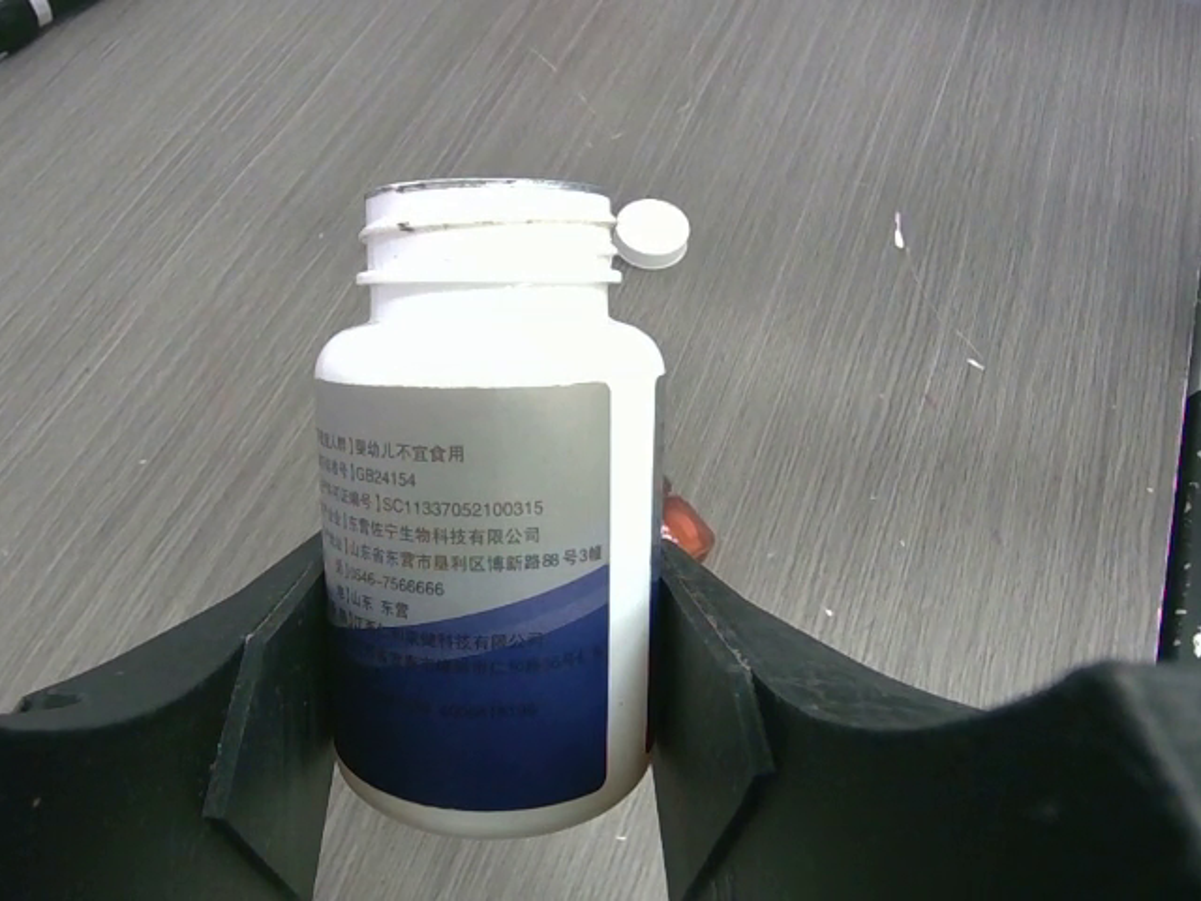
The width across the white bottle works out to 4.6 centimeters.
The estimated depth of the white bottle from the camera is 9.6 centimeters.
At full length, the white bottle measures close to 8.3 centimeters.
